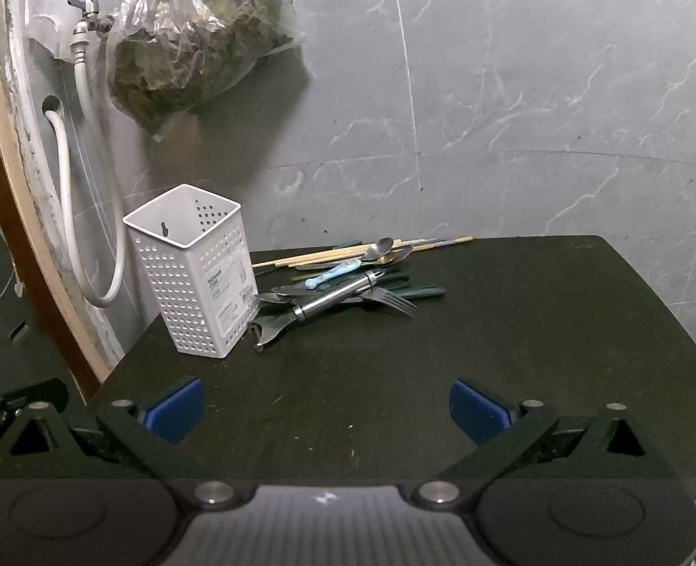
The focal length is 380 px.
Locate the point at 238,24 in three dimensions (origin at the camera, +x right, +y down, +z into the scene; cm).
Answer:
(-11.9, -29.0, 34.5)

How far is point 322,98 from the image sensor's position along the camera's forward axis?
496 mm

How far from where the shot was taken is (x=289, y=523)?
46 millimetres

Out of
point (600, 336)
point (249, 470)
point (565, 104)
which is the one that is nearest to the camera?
point (249, 470)

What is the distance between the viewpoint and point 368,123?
20.03 inches

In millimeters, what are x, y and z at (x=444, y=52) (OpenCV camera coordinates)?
(136, -313, 444)

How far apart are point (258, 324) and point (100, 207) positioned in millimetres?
466

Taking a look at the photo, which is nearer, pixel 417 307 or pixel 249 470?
pixel 249 470

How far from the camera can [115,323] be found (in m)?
0.697

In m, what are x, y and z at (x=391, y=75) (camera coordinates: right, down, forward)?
(0.062, -0.283, 0.470)

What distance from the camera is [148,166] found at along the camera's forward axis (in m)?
0.577

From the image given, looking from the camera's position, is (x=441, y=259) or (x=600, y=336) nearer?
(x=600, y=336)

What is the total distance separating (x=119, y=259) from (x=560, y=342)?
2.302 feet

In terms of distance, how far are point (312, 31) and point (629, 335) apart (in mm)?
551

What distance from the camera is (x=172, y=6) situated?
1.053 ft

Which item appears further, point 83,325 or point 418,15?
point 83,325

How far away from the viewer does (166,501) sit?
4.7cm

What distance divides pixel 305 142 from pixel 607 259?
47.4cm

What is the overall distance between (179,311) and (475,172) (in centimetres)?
43.7

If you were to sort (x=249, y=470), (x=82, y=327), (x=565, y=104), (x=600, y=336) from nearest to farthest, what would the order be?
(x=249, y=470) < (x=600, y=336) < (x=565, y=104) < (x=82, y=327)

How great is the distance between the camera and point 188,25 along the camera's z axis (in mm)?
333

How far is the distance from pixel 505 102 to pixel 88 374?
0.940 meters

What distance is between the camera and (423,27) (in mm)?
429
